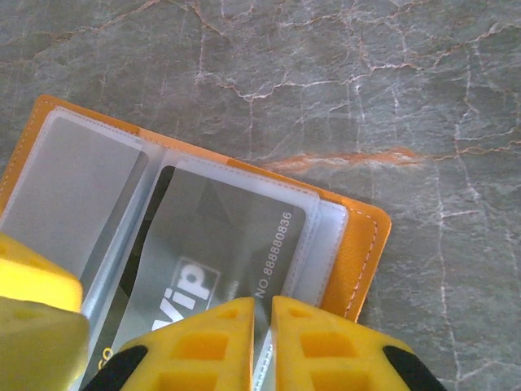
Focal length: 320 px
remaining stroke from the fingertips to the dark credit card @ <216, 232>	19 mm.
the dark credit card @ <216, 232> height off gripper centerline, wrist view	Up 16 mm.
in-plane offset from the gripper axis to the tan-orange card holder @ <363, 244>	Right 30 mm / up 16 mm.
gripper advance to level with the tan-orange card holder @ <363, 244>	11 mm.
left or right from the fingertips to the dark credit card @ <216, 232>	Left.
